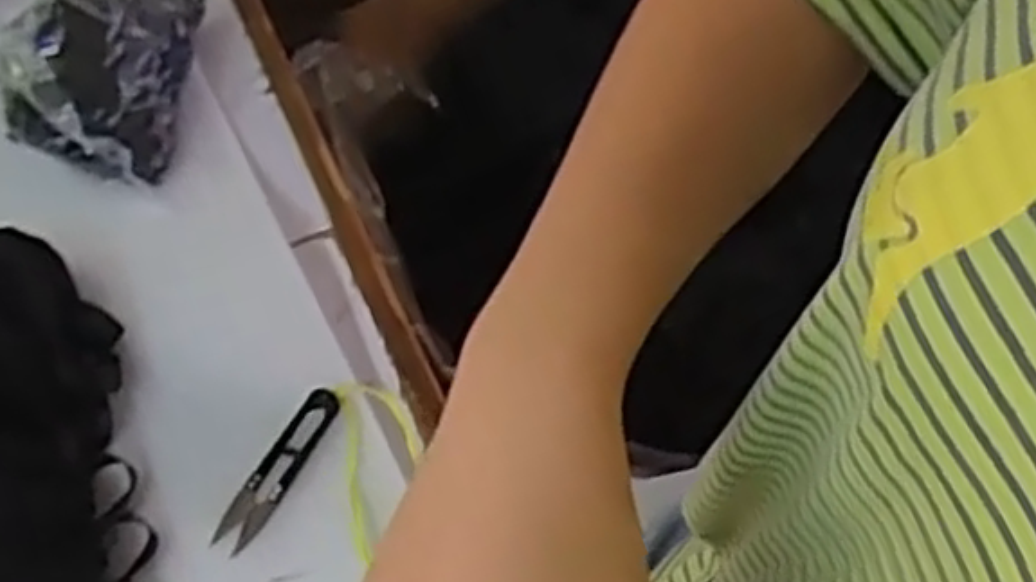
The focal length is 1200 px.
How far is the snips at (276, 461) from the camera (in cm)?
64.5
